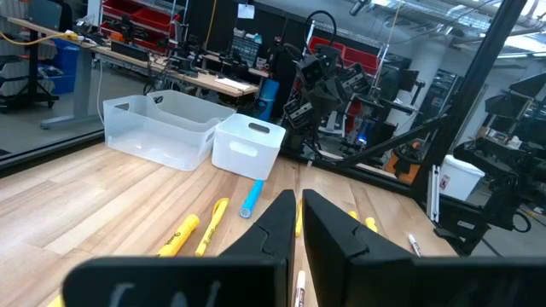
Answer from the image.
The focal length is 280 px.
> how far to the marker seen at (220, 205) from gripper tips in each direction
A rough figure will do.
left by 10 centimetres; down by 16 centimetres; forward by 28 centimetres
